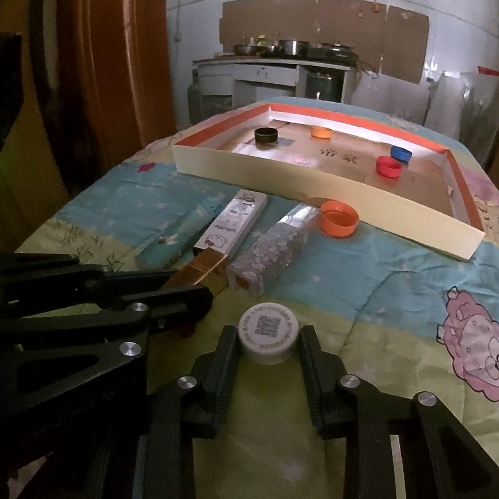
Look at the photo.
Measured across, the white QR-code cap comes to 28 millimeters.
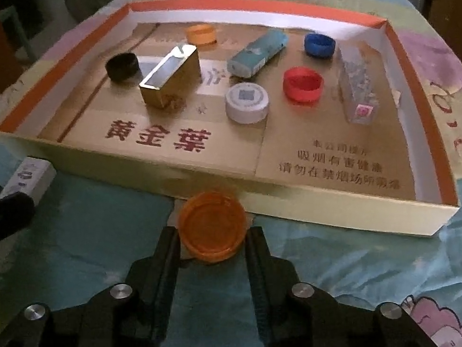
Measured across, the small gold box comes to 33 millimeters.
